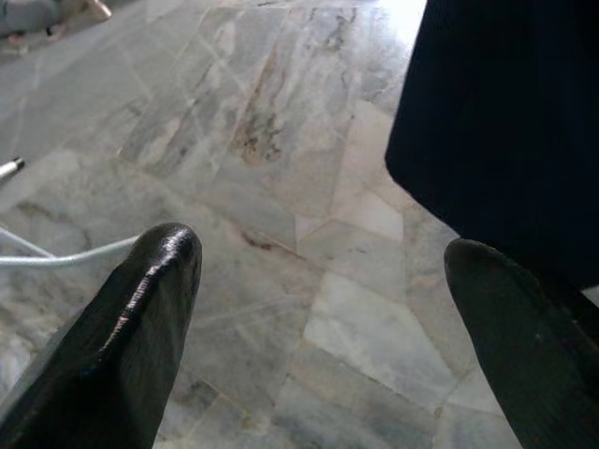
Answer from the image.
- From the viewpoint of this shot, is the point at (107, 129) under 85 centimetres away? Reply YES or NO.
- NO
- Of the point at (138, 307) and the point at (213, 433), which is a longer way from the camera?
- The point at (213, 433)
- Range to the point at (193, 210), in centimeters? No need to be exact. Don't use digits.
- Ninety-three centimetres
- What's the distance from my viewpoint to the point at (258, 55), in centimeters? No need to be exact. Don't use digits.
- One hundred twenty-two centimetres
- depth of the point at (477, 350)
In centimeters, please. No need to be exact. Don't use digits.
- Nine centimetres
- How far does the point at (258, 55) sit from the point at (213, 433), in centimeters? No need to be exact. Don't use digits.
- One hundred seven centimetres
